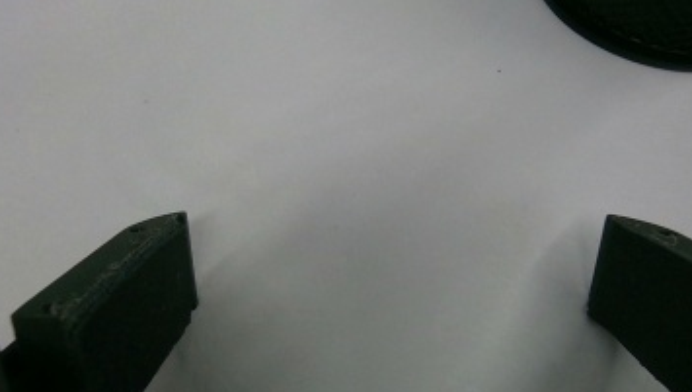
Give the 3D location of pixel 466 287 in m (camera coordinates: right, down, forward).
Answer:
(0.029, 0.022, 0.101)

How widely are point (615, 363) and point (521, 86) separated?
0.259 ft

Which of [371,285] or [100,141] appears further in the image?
[100,141]

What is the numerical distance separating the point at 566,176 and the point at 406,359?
65 mm

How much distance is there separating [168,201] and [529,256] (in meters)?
0.094

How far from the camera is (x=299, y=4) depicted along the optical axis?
0.475ft

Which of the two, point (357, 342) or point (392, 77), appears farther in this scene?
point (392, 77)

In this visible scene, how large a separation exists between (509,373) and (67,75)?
0.152m

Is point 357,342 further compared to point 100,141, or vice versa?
point 100,141

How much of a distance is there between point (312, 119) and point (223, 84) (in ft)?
0.102

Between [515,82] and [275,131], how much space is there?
74 millimetres

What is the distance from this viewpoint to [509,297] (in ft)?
0.327

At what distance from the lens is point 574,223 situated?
0.352 feet

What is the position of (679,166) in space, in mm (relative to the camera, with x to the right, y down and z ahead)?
(92, -8, 114)

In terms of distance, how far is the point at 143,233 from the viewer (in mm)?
75

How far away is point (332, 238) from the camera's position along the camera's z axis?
0.107 meters

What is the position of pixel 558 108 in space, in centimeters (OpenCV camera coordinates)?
(6.3, -2.6, 12.3)

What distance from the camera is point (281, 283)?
0.103m

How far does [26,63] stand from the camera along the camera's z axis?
13.7 centimetres

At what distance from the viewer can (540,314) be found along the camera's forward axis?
98 millimetres

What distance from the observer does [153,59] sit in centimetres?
13.6
